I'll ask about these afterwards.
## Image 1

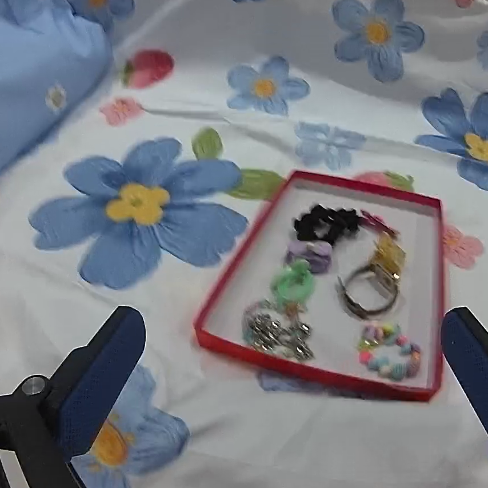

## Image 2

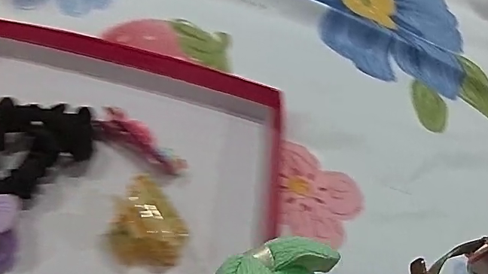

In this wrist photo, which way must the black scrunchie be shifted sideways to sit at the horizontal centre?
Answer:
right
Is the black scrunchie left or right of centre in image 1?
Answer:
right
